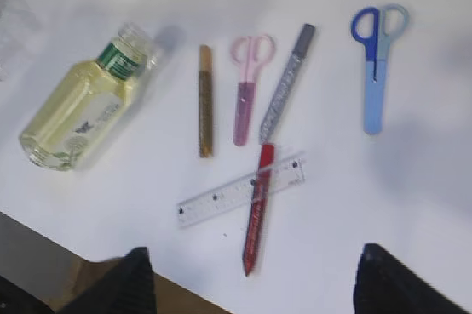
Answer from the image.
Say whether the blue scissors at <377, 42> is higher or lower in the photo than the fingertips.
Higher.
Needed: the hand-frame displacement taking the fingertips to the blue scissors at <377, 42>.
12.3 centimeters to the right, then 1.9 centimeters up, then 30.1 centimeters forward.
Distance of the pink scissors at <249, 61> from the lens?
45.9 centimeters.
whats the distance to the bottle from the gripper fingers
43.5 centimeters.
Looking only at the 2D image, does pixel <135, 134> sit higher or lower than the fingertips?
Higher.
